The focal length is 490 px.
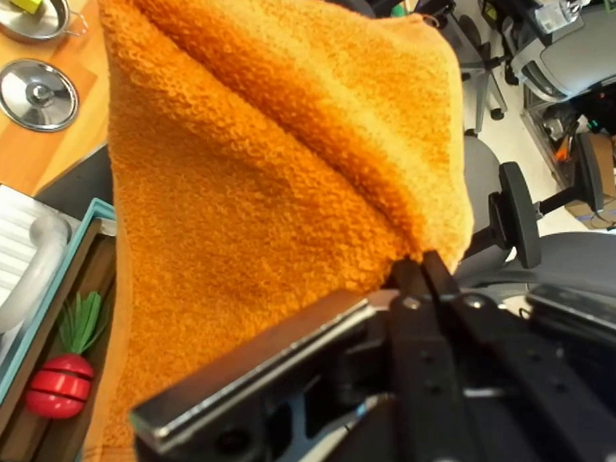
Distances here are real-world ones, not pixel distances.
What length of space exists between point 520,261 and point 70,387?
931 millimetres

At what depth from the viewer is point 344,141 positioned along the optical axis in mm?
150

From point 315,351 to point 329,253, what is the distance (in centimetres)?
5.3

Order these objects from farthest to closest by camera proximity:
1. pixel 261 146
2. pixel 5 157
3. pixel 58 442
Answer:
pixel 5 157
pixel 58 442
pixel 261 146

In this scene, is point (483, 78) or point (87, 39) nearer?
point (87, 39)

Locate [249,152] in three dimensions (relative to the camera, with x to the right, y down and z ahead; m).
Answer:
(-0.018, -0.024, 0.153)

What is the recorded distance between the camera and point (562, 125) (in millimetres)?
2609

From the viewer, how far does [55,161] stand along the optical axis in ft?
2.11

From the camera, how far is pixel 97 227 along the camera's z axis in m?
0.53

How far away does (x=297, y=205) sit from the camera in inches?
6.03

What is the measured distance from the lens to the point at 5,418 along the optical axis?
0.44 metres

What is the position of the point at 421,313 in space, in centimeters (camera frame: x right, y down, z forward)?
(2.6, 1.9, 11.2)

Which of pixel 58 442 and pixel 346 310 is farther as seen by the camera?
pixel 58 442

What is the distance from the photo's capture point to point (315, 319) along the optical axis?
110 mm

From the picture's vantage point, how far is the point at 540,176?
8.389 ft

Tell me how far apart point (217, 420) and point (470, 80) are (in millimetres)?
2458

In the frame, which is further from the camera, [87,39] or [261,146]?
[87,39]

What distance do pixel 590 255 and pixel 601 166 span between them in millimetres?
1764

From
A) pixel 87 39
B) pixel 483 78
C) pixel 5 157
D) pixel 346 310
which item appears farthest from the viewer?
pixel 483 78

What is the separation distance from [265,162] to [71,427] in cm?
44.5

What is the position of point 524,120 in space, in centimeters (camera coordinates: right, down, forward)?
(116.6, -59.4, 257.1)

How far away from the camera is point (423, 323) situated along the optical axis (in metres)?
0.11
